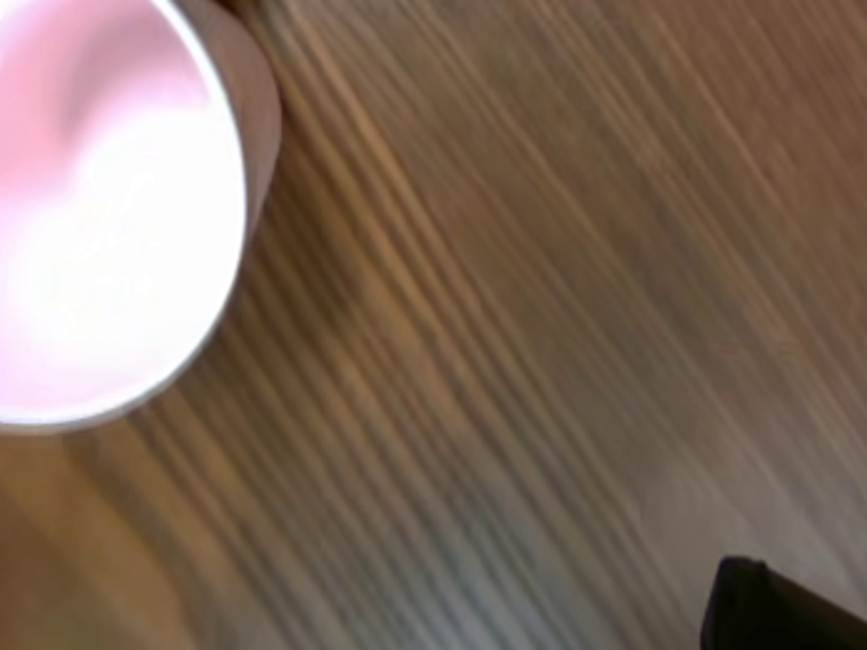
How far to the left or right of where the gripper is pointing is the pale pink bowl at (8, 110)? 2.7in left
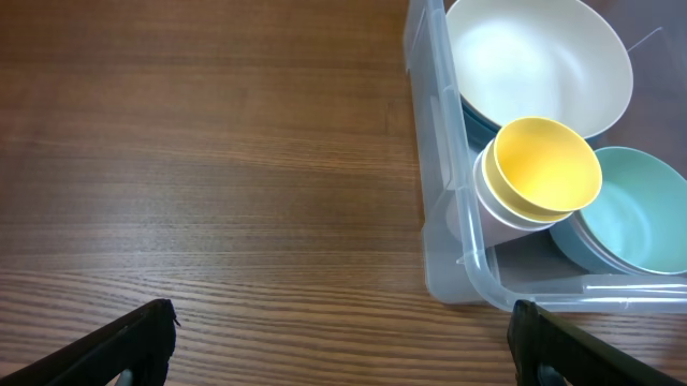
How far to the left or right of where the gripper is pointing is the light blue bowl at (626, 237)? 11.0in right
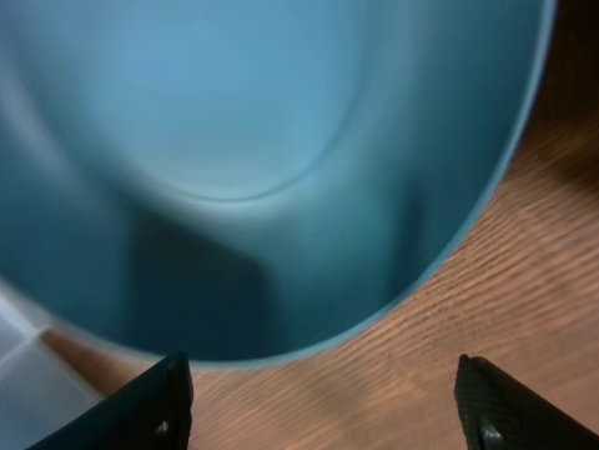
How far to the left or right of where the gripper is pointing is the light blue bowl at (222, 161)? 1.7in left
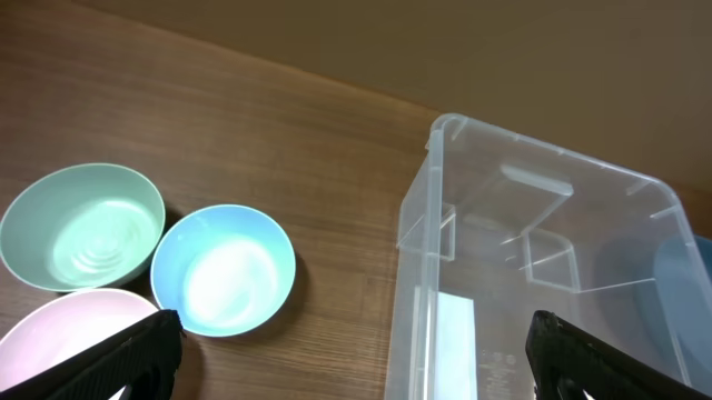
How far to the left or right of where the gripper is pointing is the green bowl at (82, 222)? 10.5in left
